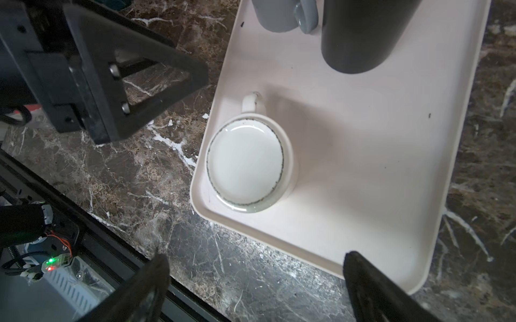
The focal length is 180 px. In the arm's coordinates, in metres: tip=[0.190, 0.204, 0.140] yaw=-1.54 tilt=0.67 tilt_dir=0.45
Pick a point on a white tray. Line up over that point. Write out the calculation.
White tray: at (373, 126)
Going straight down, the gripper lands at: (289, 219)
Gap right in the picture ≈ 0.097 m
Gap up in the picture ≈ 0.097 m
Picture right, in the arm's axes = (cos(yaw), sin(yaw)) = (cos(-1.54), sin(-1.54)) = (0.031, -1.000)
Picture up, in the arm's axes = (-sin(yaw), cos(yaw)) = (1.000, 0.031)
Move = gap right × picture right + gap up × picture up = 0.097 × (0.031, -1.000) + 0.097 × (1.000, 0.031) = (0.100, -0.094) m
Target = tip + move = (0.190, 0.204) + (0.100, -0.094) = (0.290, 0.110) m
Length of the move = √(0.100² + (-0.094)²) = 0.137 m
Lined up already (within 0.02 m)? 0.137 ≥ 0.02, so no
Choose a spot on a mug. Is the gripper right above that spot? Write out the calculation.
Mug: at (251, 164)
Going straight down, the gripper lands at: (289, 219)
Gap right in the picture ≈ -0.016 m
Gap up in the picture ≈ 0.053 m
Picture right, in the arm's axes = (cos(yaw), sin(yaw)) = (cos(-1.54), sin(-1.54)) = (0.031, -1.000)
Picture up, in the arm's axes = (-sin(yaw), cos(yaw)) = (1.000, 0.031)
Move = gap right × picture right + gap up × picture up = -0.016 × (0.031, -1.000) + 0.053 × (1.000, 0.031) = (0.053, 0.018) m
Target = tip + move = (0.190, 0.204) + (0.053, 0.018) = (0.243, 0.222) m
Length of the move = √(0.053² + 0.018²) = 0.056 m
Lined up (within 0.02 m)? 0.056 ≥ 0.02, so no
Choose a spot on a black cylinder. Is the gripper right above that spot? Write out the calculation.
Black cylinder: at (364, 26)
Going straight down, the gripper lands at: (289, 219)
Gap right in the picture ≈ 0.076 m
Gap up in the picture ≈ 0.159 m
Picture right, in the arm's axes = (cos(yaw), sin(yaw)) = (cos(-1.54), sin(-1.54)) = (0.031, -1.000)
Picture up, in the arm's axes = (-sin(yaw), cos(yaw)) = (1.000, 0.031)
Move = gap right × picture right + gap up × picture up = 0.076 × (0.031, -1.000) + 0.159 × (1.000, 0.031) = (0.161, -0.071) m
Target = tip + move = (0.190, 0.204) + (0.161, -0.071) = (0.351, 0.133) m
Length of the move = √(0.161² + (-0.071)²) = 0.176 m
Lined up (within 0.02 m)? 0.176 ≥ 0.02, so no
